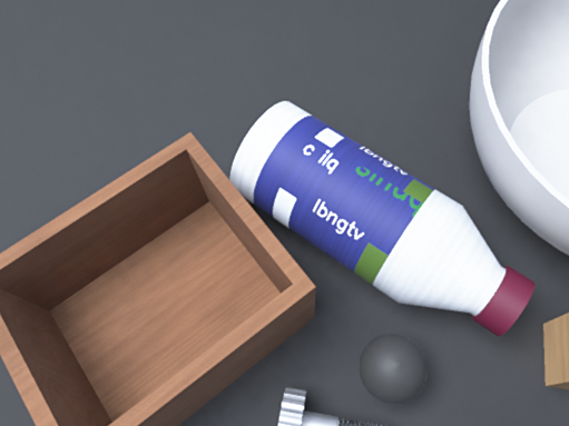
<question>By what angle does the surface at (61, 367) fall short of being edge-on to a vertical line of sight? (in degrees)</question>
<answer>0</answer>
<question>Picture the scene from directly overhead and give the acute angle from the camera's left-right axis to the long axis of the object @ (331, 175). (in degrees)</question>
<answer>37</answer>
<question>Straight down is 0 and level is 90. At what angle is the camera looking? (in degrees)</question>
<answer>23</answer>
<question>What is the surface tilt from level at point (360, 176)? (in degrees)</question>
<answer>6</answer>
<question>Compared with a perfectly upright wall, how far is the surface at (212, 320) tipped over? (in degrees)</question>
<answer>90</answer>
